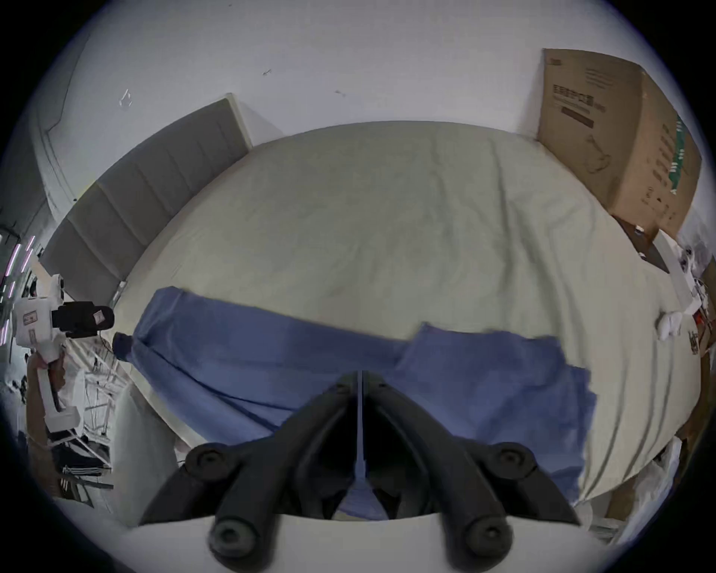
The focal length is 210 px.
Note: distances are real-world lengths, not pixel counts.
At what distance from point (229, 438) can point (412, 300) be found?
0.252m

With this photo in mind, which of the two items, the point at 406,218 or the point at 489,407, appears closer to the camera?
the point at 489,407

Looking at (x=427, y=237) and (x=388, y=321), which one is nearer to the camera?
(x=388, y=321)

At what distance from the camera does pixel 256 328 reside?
0.240 meters

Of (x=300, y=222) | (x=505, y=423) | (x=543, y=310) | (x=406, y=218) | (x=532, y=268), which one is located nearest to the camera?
(x=505, y=423)

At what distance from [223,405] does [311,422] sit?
7.80 inches

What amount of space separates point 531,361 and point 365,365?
0.575 feet

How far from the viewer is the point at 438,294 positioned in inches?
9.04

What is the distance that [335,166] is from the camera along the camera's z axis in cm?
48.3

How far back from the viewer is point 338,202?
0.370 metres

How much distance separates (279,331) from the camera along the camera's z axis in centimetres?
23.4

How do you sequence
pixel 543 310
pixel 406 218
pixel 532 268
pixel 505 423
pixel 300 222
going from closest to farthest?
pixel 505 423, pixel 543 310, pixel 532 268, pixel 406 218, pixel 300 222

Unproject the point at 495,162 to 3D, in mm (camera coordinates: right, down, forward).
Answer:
(352, -320, 409)

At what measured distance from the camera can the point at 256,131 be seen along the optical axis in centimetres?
88.4

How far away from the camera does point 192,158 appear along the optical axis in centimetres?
62.1

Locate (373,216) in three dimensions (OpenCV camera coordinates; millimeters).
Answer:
(25, -114, 329)

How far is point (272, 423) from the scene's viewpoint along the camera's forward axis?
166mm

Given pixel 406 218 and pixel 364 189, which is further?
pixel 364 189

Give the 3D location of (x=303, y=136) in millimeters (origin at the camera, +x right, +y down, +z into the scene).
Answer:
(-251, -691, 797)

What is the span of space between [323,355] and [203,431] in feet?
0.574

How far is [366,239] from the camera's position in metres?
0.299

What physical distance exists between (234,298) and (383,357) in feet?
0.749

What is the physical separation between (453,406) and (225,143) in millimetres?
1269
